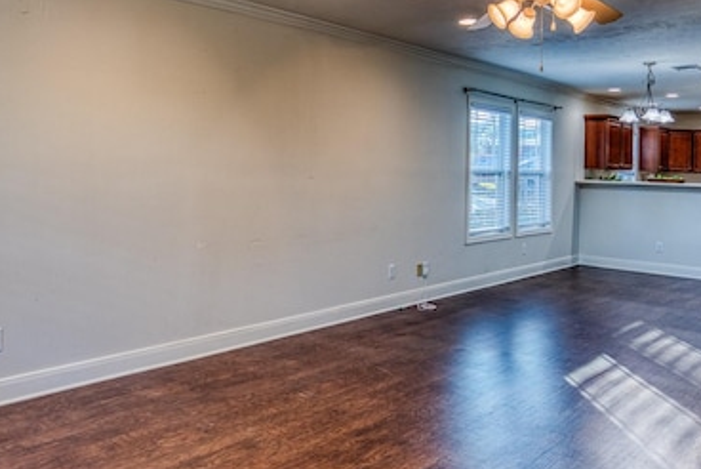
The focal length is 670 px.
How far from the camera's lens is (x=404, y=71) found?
6.33 meters

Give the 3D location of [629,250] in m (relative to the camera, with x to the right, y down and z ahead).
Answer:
(3.73, 0.23, 8.96)

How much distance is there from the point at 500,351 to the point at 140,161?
281cm

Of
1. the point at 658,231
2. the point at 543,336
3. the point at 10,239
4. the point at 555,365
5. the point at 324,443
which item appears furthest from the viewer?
the point at 658,231

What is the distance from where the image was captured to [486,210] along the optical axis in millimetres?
7649

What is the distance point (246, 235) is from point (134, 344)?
1148mm

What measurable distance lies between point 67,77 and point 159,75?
1.98 feet

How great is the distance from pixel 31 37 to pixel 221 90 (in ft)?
4.24

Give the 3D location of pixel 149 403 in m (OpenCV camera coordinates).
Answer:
(-1.14, 0.96, 3.79)

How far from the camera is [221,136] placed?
4.82 m

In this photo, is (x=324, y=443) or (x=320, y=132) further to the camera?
(x=320, y=132)

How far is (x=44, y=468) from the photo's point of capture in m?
2.95

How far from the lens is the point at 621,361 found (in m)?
4.60

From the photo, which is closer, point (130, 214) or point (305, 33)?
point (130, 214)

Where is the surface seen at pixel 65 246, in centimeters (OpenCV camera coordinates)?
(-169, 8, 403)

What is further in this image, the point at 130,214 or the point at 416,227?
the point at 416,227

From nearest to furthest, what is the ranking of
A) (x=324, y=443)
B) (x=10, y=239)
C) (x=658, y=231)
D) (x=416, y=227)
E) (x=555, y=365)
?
1. (x=324, y=443)
2. (x=10, y=239)
3. (x=555, y=365)
4. (x=416, y=227)
5. (x=658, y=231)

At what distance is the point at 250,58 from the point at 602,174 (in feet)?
22.2

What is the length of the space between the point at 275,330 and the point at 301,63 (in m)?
2.09

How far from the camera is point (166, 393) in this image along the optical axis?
13.0 ft

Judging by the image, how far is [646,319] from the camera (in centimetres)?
596

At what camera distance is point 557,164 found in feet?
29.2

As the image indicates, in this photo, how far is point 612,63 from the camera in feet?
22.8
